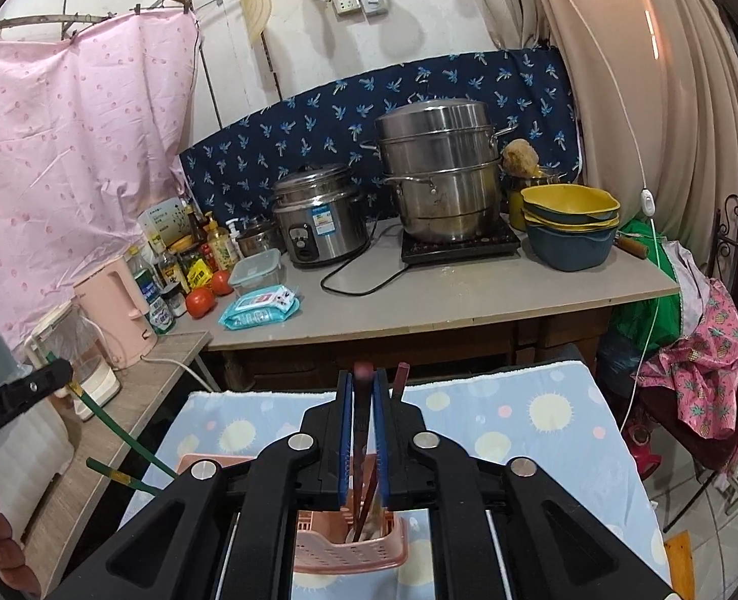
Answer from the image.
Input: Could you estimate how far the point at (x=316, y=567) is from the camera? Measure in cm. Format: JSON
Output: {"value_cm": 22.2}
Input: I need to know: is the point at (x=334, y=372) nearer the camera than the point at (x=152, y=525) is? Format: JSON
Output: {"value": false}
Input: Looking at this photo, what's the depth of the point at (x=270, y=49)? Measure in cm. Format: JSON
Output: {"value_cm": 85.6}
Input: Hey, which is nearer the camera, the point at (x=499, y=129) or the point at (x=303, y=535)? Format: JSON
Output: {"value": "point at (x=303, y=535)"}
